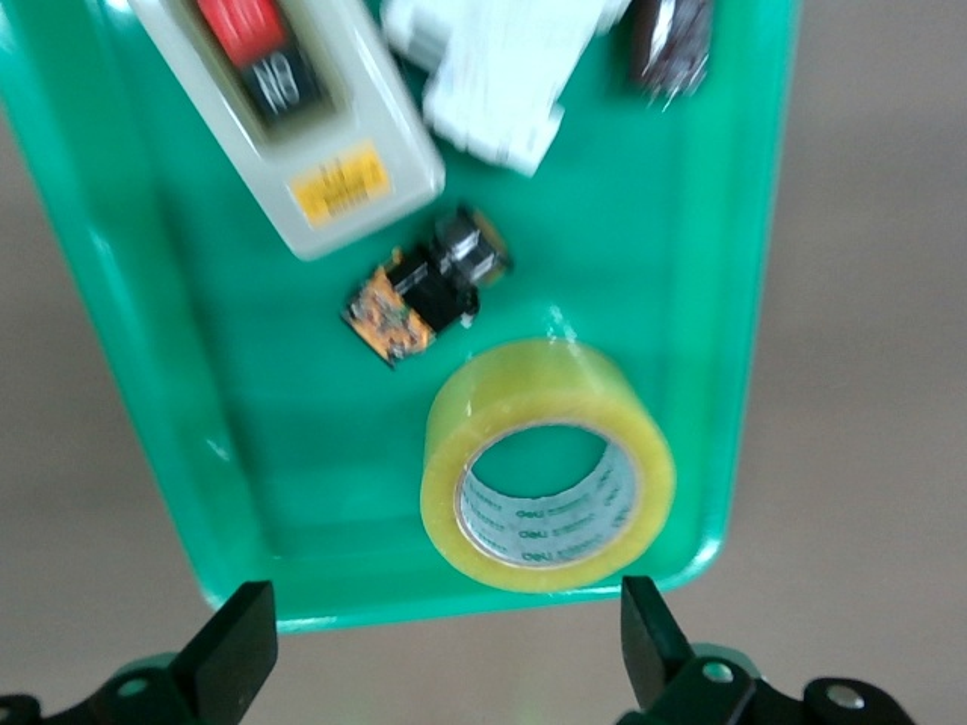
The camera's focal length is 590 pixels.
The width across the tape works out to 106 mm.
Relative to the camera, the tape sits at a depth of 286 mm.
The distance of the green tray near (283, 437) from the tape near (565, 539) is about 147 mm.
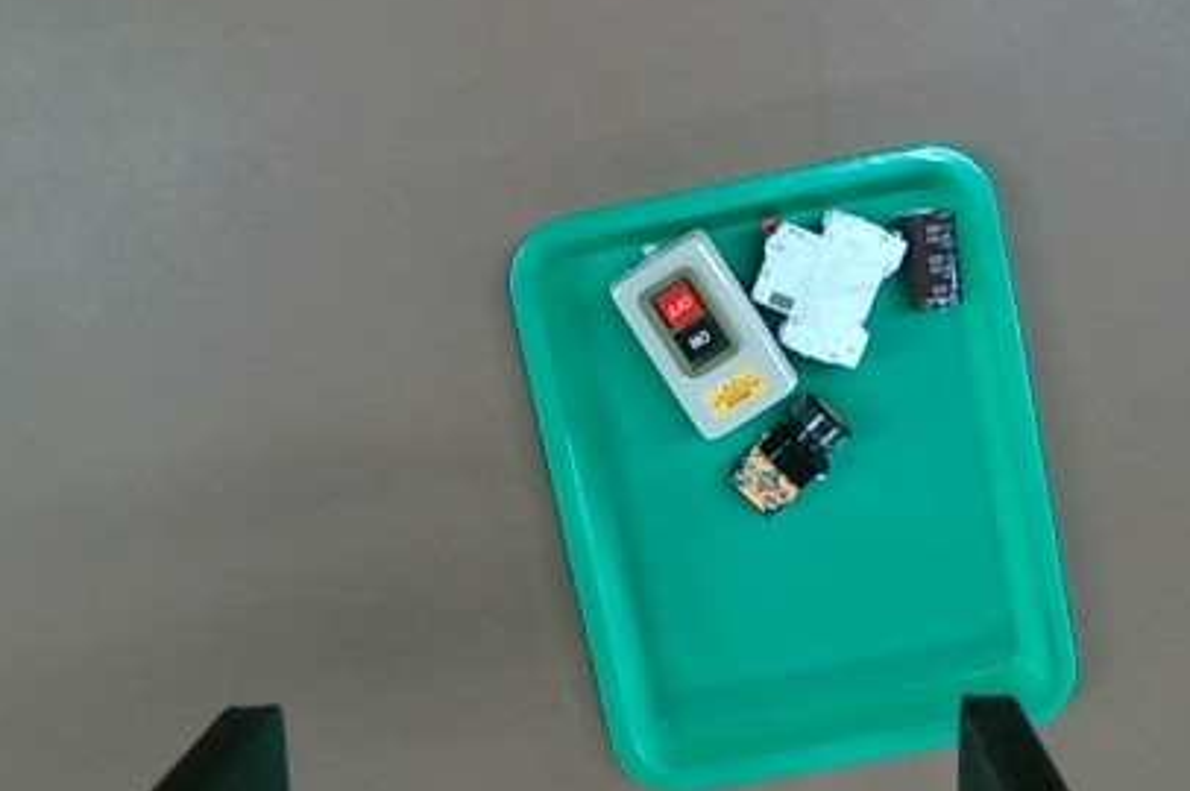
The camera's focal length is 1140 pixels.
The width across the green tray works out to 264 mm.
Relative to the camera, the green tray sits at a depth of 654 mm.
